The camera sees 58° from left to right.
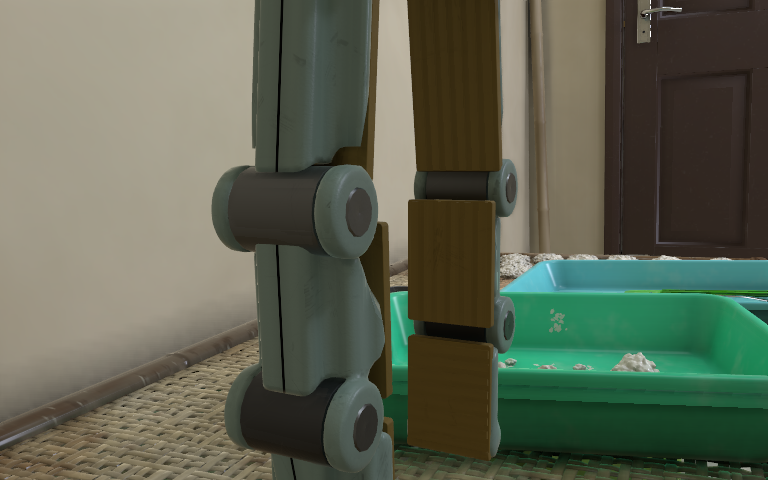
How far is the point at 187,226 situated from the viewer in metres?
0.778

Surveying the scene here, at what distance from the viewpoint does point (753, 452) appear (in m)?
0.447

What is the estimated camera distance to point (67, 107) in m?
0.622

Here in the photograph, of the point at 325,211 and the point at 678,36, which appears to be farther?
the point at 678,36

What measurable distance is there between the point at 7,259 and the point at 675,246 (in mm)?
2226

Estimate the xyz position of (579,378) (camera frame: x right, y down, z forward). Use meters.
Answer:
(0.126, 0.089, 0.444)

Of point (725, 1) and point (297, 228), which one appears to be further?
point (725, 1)

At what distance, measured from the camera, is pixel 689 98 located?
229.5 centimetres

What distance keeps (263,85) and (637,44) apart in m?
2.432

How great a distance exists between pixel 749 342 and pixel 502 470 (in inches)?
9.69

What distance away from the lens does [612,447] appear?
466mm

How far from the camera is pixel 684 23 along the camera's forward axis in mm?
2269

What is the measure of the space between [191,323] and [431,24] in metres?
0.623

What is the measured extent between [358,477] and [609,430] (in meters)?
0.339

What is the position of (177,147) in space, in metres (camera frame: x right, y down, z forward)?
(-0.228, -0.102, 0.760)

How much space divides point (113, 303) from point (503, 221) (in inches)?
65.57

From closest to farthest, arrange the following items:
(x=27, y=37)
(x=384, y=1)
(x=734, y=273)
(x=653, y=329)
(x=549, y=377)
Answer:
(x=549, y=377) → (x=27, y=37) → (x=653, y=329) → (x=734, y=273) → (x=384, y=1)

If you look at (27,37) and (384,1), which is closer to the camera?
(27,37)

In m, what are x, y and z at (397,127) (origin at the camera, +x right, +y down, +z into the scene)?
(0.027, -0.221, 1.356)

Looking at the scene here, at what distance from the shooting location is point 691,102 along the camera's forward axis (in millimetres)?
2294

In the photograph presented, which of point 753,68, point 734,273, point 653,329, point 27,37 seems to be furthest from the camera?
point 753,68

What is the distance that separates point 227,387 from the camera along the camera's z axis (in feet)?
2.105

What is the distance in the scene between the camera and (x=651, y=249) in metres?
2.398
